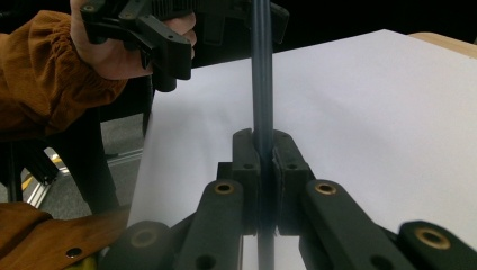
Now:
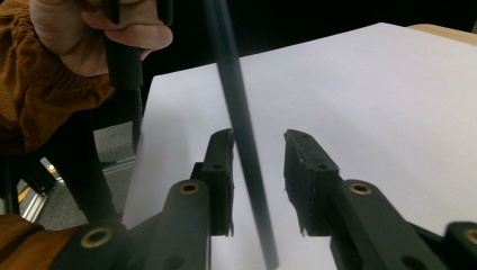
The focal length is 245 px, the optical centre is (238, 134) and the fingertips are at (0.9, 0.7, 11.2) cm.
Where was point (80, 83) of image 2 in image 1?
[103, 85]
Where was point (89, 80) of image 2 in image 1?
[110, 82]
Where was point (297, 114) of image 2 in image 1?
[298, 117]
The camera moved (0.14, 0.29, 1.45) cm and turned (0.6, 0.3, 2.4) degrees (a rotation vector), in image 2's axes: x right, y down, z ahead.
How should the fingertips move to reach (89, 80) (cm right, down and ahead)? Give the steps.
Match in image 1: (110, 82)
Lens distortion: small, but the parallax is too slight for a reliable depth
Depth by eye ~ 21.3 cm
Right of the camera = (x - centre x) * depth / focal length = (89 - 238) * 21.3 / 245 = -13.0 cm
Down from the camera = (y - centre y) * depth / focal length = (80 - 134) * 21.3 / 245 = -4.7 cm
Offset = (right, down, depth) - fingertips = (-13.0, -4.7, 21.3) - (0.9, 0.7, 11.2) = (-13.9, -5.4, 10.1) cm
Between the fingers? no
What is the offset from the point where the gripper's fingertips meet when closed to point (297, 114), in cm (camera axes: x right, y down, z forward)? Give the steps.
Match in image 1: (298, 117)
Lens distortion: small
Corrected for the turn = (298, 117) rotated by (-0.6, -0.3, -2.4) degrees = (296, 117)
Disparity in y = 117 - 114 = 3 px, too small to triangulate
Depth by eye ~ 30.0 cm
Right of the camera = (x - centre x) * depth / focal length = (297 - 238) * 30.0 / 245 = 7.2 cm
Down from the camera = (y - centre y) * depth / focal length = (114 - 134) * 30.0 / 245 = -2.4 cm
Offset = (right, down, depth) - fingertips = (7.2, -2.4, 30.0) - (0.9, 0.7, 11.2) = (6.3, -3.1, 18.8) cm
Between the fingers? no
